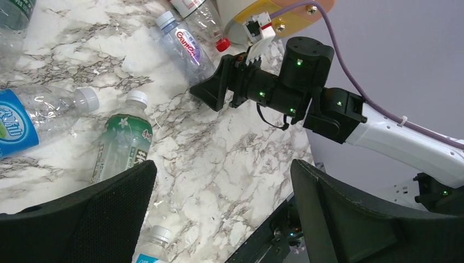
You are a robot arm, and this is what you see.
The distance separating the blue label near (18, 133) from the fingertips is 22.0cm.
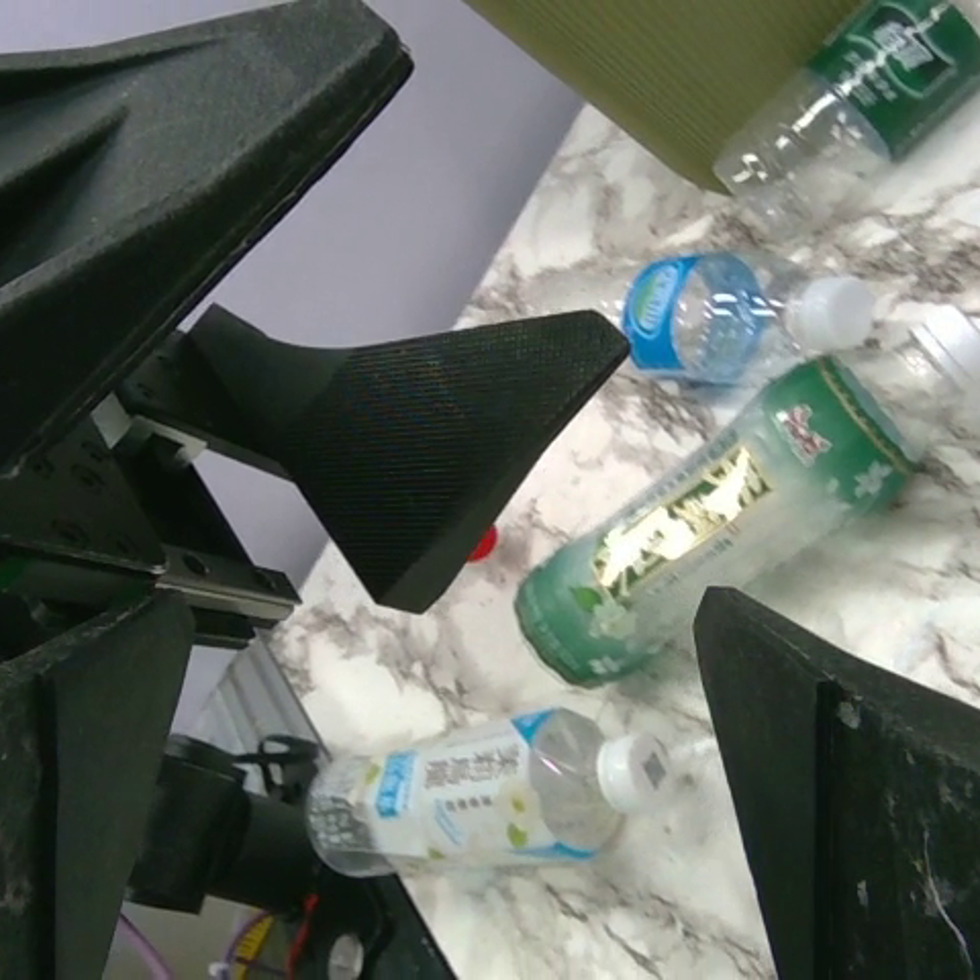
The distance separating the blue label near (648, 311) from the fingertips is 33.1cm.
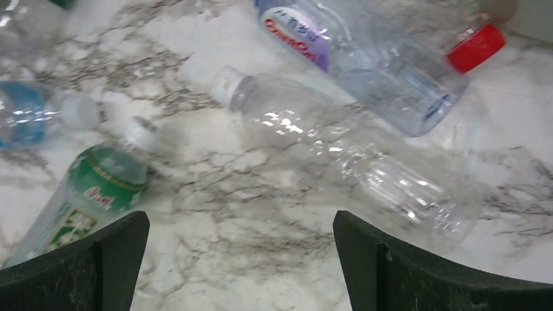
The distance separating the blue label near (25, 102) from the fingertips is 27.2cm.
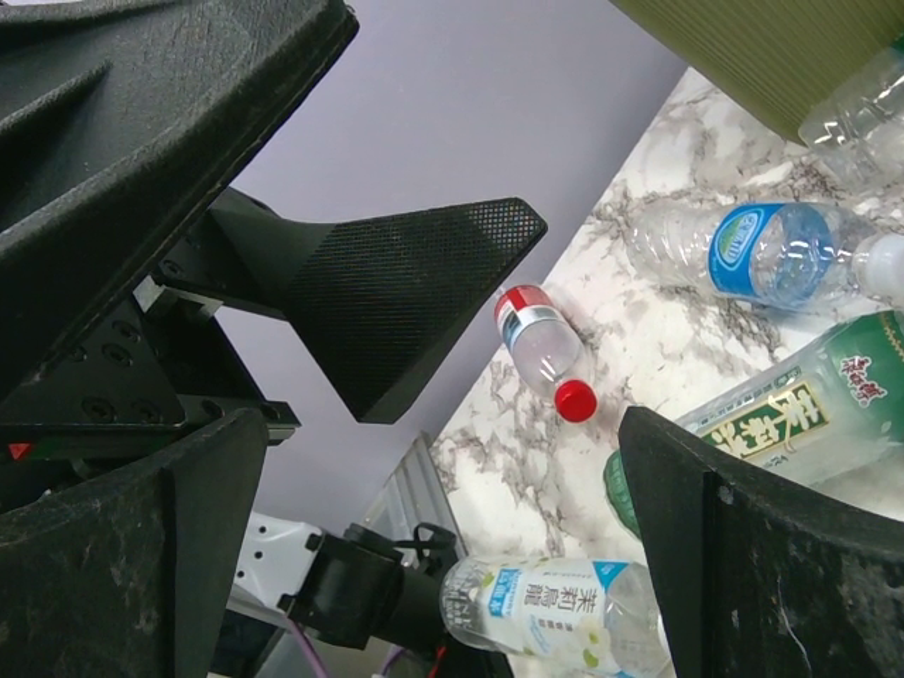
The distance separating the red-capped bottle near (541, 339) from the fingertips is 40.8cm.
